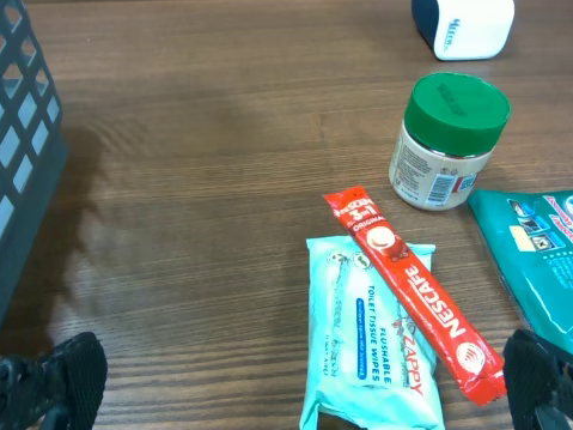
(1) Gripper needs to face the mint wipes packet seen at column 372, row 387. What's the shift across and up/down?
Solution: right by 3.3 cm and down by 8.6 cm
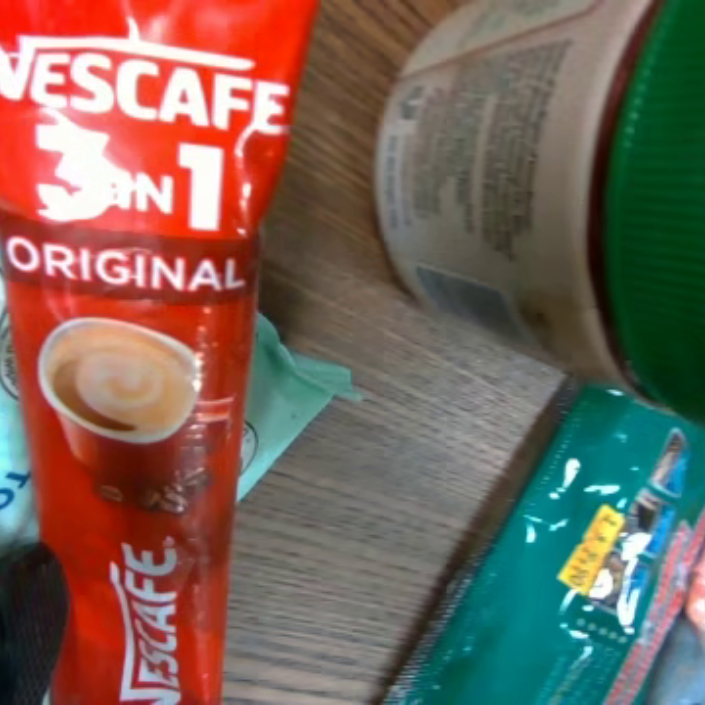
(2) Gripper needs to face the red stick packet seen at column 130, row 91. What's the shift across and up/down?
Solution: left by 2.5 cm and up by 6.8 cm
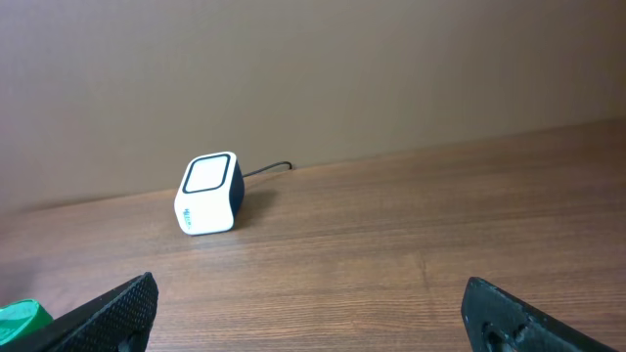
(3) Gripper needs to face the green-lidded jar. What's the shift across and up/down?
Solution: left by 25.8 cm and down by 16.3 cm
